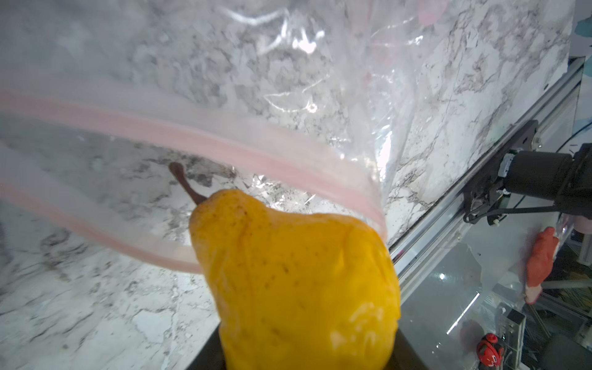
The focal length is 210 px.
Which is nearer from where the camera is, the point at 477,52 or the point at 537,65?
the point at 477,52

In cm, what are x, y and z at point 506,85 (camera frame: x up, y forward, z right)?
(13.9, 29.7, 29.8)

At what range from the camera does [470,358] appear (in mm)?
500

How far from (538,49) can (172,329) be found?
57.0 centimetres

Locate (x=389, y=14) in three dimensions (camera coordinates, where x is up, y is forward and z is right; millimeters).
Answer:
(142, 181, 79)

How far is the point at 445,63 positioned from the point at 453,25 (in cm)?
3.4

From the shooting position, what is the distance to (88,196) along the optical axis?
0.388ft

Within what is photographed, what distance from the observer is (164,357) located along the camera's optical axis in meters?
0.161

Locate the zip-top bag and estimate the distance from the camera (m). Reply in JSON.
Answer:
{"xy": [320, 64], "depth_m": 0.163}

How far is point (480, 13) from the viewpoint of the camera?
0.235 metres

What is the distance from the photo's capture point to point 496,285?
46.3 centimetres

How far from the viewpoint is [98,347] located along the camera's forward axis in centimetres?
13.8

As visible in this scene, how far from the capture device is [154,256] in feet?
0.462

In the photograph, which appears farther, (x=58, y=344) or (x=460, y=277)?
(x=460, y=277)

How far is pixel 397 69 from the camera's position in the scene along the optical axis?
0.653 feet

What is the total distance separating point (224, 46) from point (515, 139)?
438mm

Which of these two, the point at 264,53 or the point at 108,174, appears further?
the point at 264,53

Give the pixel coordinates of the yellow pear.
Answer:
[295, 278]

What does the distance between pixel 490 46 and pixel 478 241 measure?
0.289 m
